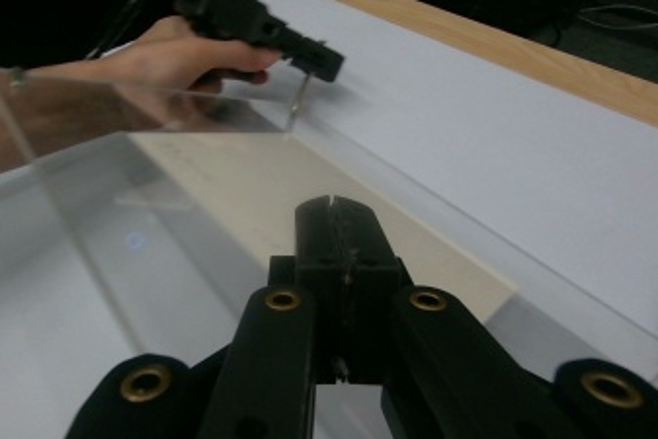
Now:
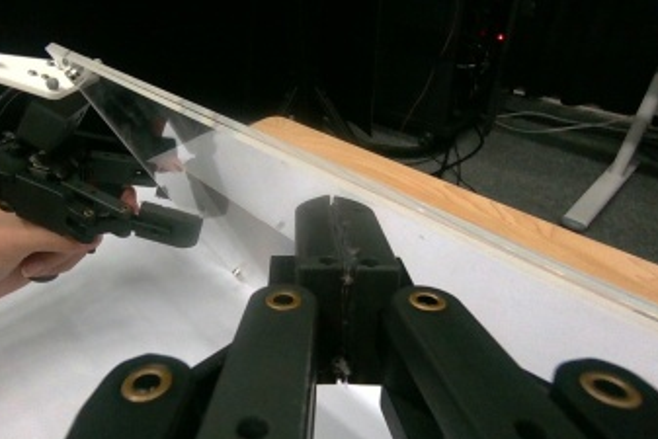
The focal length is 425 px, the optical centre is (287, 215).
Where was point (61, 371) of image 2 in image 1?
[133, 185]
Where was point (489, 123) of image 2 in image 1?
[569, 18]
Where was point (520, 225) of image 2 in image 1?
[605, 80]
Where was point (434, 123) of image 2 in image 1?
[506, 14]
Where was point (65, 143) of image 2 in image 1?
out of view
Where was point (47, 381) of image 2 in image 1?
[121, 192]
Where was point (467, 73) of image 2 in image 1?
out of view
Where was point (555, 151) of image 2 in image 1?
[645, 50]
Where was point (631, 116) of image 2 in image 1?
out of view
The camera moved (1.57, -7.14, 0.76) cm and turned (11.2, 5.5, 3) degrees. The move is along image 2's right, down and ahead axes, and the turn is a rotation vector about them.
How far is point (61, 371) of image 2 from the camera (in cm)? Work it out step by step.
Match in image 1: (133, 185)
Lens distortion: small
Corrected for the turn = (133, 185) rotated by (-11.2, -5.5, -3) degrees = (84, 279)
Parallax in y = 279 - 371 = -92 px
Pixels from centre = 279 - 215 = 64 px
Depth = (focal length * move down - pixels from centre * move ahead) / parallax = (425 * (-7.14) - 64 * 0.76) / (-92) = (-3034.5 - 48.64) / (-92) = -3083.14 / (-92) = 33.5 cm
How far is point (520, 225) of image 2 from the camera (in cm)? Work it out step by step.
Match in image 1: (605, 80)
Lens distortion: small
Corrected for the turn = (605, 80) rotated by (-11.2, -5.5, -3) degrees = (529, 159)
Parallax in y = 159 - 225 = -66 px
Pixels from centre = 159 - 215 = -56 px
Depth = (focal length * move down - pixels from centre * move ahead) / parallax = (425 * (-7.14) - (-56) * 0.76) / (-66) = (-3034.5 - (-42.56)) / (-66) = -2991.94 / (-66) = 45.3 cm
